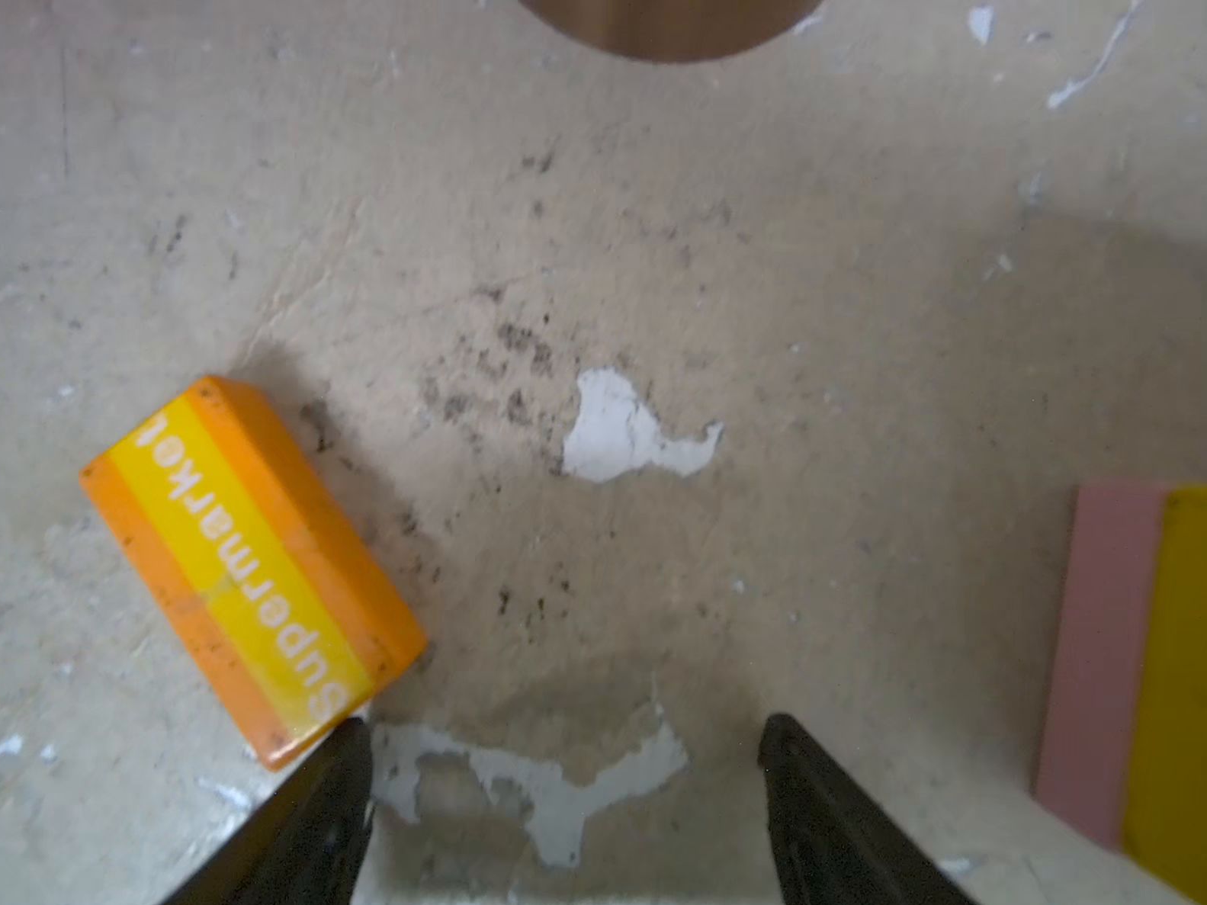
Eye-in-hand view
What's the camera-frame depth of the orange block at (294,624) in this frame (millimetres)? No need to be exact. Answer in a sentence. The picture puts the orange block at (294,624) at a depth of 84 millimeters.
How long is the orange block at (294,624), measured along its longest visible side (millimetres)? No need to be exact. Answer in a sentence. A ruler laid along the orange block at (294,624) would read about 57 millimeters.
